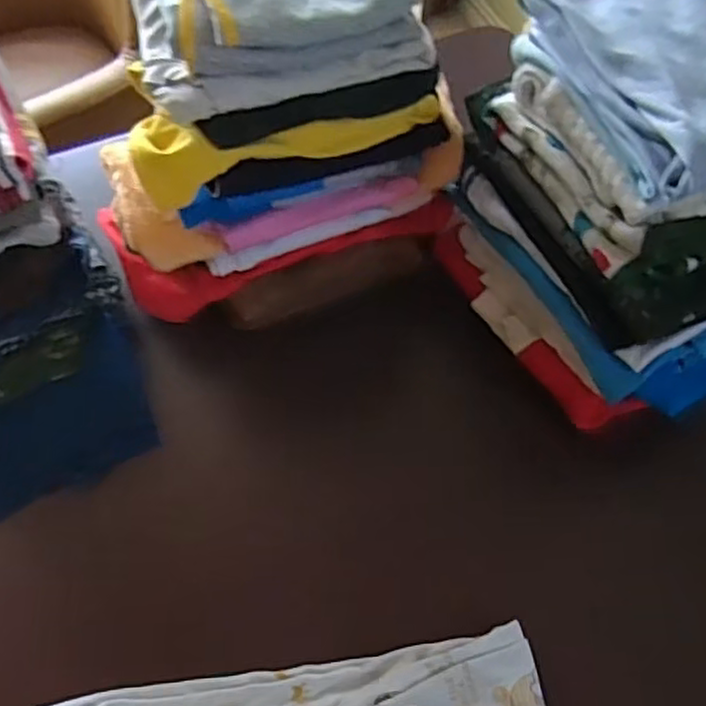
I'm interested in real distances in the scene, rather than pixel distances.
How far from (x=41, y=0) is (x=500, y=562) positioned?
148.8 cm

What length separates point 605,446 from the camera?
2.819 feet

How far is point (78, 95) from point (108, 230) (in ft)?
1.657

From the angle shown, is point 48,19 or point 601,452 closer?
point 601,452

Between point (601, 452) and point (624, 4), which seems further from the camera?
point (601, 452)

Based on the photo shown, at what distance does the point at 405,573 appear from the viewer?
35.38 inches

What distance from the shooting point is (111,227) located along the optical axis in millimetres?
775

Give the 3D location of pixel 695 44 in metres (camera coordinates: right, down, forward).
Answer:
(0.264, -0.235, 0.552)

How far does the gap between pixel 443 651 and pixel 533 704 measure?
0.283 feet

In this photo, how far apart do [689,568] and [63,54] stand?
1.625m

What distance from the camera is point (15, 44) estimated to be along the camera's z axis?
1597 millimetres

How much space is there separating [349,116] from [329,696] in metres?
0.504

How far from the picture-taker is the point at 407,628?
887 millimetres

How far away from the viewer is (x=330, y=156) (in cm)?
64.7

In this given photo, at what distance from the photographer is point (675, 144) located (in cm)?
49.4

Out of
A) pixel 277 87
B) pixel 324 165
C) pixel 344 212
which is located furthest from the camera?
pixel 344 212

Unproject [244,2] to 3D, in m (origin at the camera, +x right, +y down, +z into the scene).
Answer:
(-0.078, -0.252, 0.536)

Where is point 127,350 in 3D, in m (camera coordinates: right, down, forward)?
(-0.245, 0.000, 0.767)

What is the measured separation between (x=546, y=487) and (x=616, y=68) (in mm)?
518

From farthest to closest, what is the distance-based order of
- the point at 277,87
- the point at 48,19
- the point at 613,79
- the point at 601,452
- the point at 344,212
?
the point at 48,19 → the point at 601,452 → the point at 344,212 → the point at 277,87 → the point at 613,79

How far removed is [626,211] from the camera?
554 mm

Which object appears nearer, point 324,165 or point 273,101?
point 273,101

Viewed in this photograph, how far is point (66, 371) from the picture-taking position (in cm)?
71.0
